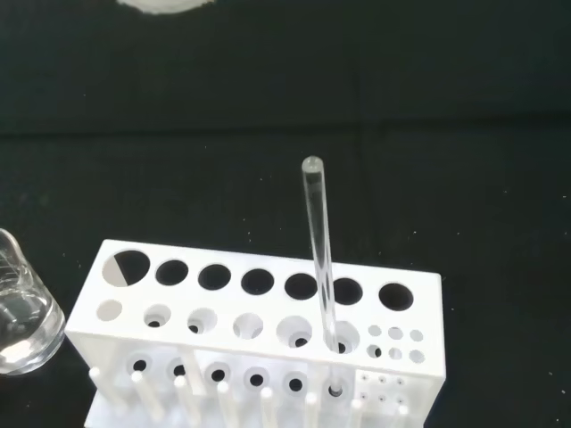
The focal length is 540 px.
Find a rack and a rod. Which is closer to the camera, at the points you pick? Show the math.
Rack: pixel (259, 330), depth ≈ 34.1 cm
Rod: pixel (320, 258), depth ≈ 23.9 cm
Comparison: 23.9 < 34.1
Answer: rod
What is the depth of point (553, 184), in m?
0.516
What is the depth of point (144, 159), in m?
0.546
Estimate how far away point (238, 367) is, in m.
0.399
